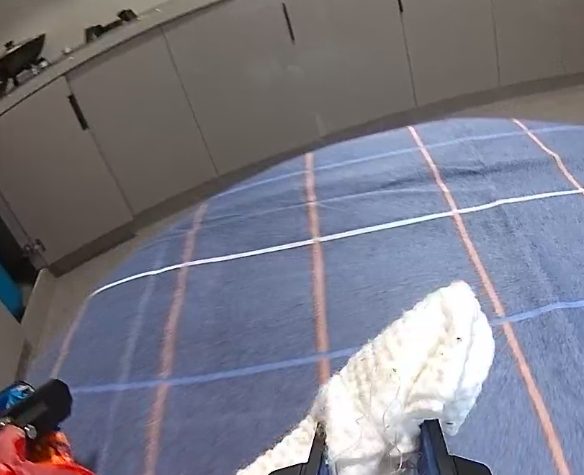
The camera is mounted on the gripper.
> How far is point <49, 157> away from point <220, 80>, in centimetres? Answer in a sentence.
Between point <49, 157> and point <220, 80>, the distance is 71.6 cm.
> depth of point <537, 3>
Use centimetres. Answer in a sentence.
Point <537, 3> appears at a camera distance of 160.6 cm.
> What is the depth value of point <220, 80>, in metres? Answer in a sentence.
From where the picture was taken, point <220, 80> is about 1.581 m away.
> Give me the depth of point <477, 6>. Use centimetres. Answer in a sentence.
The camera sees point <477, 6> at a depth of 159.1 cm.
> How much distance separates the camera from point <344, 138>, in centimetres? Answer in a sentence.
Point <344, 138> sits 181.8 cm from the camera.
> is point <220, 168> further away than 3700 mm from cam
No
